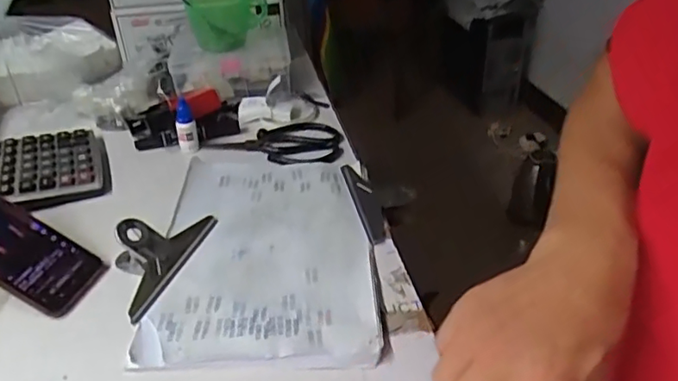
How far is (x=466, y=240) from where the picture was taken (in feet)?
7.411

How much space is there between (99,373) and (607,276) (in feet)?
1.285

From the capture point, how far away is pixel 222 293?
523mm

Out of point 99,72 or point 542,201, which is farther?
point 542,201

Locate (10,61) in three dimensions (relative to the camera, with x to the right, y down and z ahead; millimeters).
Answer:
(-491, -193, 849)

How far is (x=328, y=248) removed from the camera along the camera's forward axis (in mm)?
577

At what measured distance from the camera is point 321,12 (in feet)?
7.481

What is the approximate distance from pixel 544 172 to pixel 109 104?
1255 mm

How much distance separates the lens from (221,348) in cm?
47.7

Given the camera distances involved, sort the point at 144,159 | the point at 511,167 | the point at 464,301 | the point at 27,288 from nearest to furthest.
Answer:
the point at 464,301, the point at 27,288, the point at 144,159, the point at 511,167

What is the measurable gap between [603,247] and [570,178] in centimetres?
7.1

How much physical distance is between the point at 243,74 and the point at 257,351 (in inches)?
19.52

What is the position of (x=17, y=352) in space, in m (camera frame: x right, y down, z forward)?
(-0.277, 0.140, 0.489)

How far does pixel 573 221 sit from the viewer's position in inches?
14.37

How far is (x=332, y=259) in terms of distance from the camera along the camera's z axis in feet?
1.848

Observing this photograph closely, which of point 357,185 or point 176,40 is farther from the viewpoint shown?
point 176,40

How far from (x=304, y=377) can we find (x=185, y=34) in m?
0.662

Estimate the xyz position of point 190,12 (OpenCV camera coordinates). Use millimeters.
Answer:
(-221, -265, 845)

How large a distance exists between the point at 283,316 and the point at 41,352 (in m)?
0.209

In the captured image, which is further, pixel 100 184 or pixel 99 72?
pixel 99 72

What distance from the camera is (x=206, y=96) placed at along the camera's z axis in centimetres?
78.3

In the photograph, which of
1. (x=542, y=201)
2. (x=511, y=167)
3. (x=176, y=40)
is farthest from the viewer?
(x=511, y=167)

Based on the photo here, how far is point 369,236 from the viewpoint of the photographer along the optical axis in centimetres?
59.1
